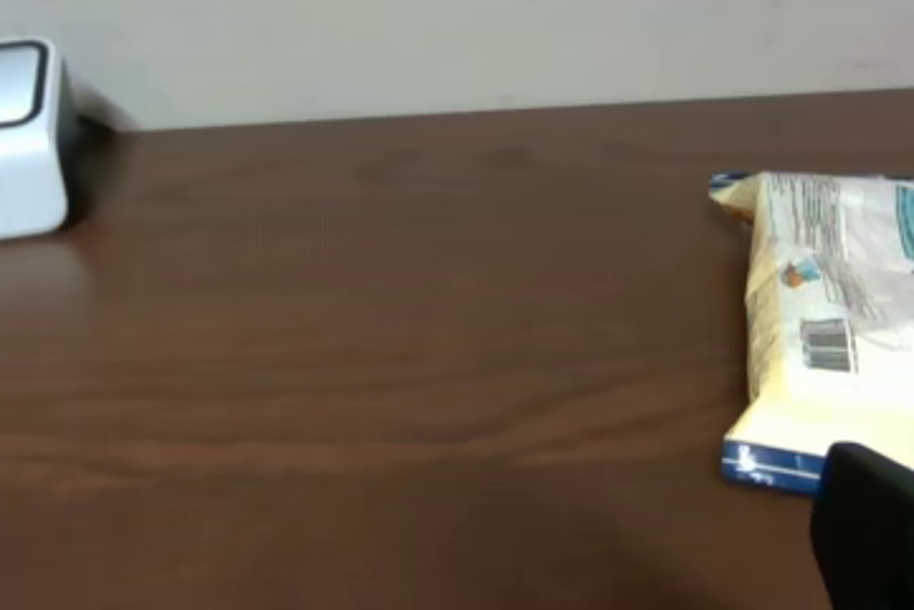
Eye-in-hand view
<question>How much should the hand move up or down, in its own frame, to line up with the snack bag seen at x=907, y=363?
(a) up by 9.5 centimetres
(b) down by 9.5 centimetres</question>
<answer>(b)</answer>
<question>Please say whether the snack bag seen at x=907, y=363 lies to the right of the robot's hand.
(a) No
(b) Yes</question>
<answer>(b)</answer>
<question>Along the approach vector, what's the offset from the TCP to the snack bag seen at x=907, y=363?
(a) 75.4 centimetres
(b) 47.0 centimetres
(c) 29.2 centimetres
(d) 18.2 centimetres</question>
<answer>(d)</answer>
